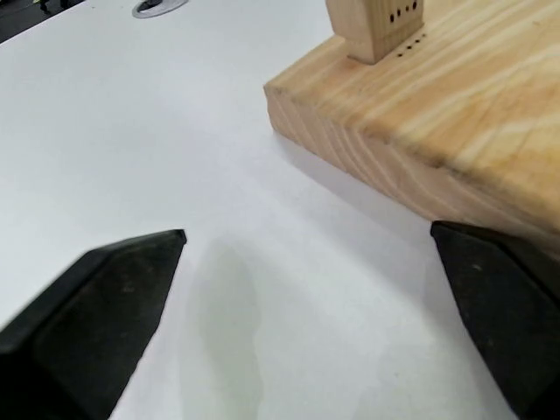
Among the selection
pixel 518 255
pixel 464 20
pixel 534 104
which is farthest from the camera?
pixel 464 20

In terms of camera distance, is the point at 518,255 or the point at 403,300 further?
the point at 403,300

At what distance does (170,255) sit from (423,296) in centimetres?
8.7

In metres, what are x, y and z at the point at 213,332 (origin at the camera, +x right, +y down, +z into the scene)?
(-0.031, 0.040, 0.098)

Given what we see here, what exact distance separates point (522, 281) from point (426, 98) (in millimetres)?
73

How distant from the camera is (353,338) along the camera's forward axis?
0.089 m

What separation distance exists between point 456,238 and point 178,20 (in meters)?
0.320

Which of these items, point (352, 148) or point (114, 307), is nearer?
point (114, 307)

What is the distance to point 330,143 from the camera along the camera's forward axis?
12.3cm

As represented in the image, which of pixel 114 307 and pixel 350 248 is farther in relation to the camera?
pixel 350 248

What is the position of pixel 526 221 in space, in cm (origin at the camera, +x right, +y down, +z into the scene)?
(6.4, 0.0, 7.3)

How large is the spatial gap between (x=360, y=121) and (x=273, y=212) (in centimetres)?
5.4

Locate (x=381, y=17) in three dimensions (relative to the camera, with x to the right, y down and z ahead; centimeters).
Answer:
(3.5, -8.7, 11.1)

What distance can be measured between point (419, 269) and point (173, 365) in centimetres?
9.4

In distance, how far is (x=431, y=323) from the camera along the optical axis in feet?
0.286

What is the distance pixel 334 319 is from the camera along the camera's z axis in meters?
0.093

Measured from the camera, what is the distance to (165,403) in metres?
0.088

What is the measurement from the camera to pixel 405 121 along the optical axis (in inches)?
3.78

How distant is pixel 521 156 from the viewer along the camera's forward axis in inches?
2.99

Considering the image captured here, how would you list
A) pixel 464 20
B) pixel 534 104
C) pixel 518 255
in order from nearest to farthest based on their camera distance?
pixel 518 255 < pixel 534 104 < pixel 464 20

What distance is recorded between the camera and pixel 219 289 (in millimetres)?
106

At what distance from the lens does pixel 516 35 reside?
0.350ft

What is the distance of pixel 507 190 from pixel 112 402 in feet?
0.380
